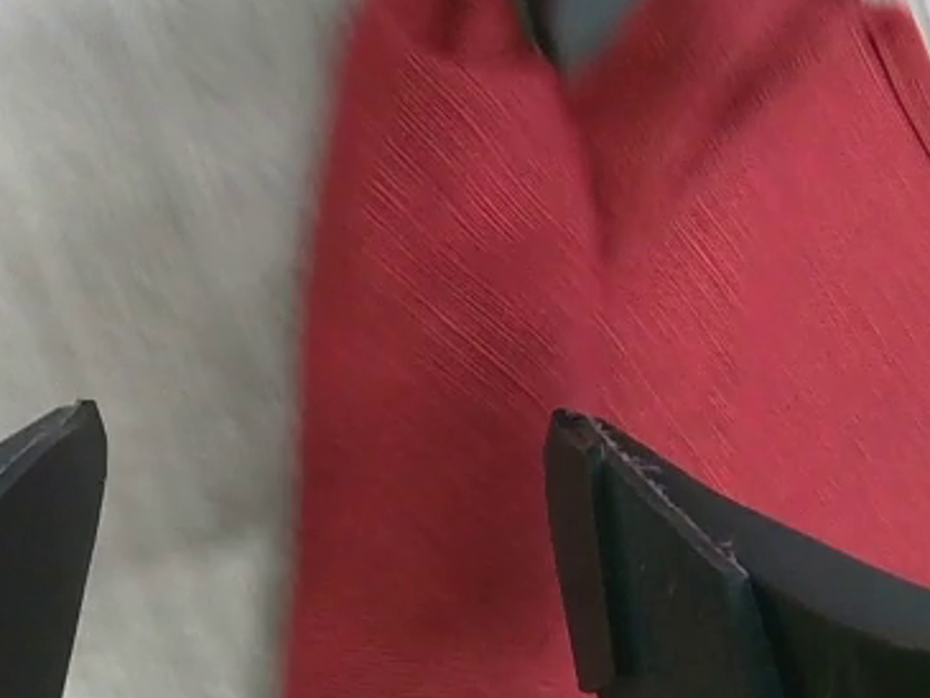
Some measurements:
The gripper needs to line up with the dark red cloth napkin located at (740, 248); what side-to-side move does that take? Report lengths in metres.
Right: 0.085 m.
What's the approach distance from the fingertips to the dark red cloth napkin located at (740, 248)? Report lengths in metres.
0.064 m.
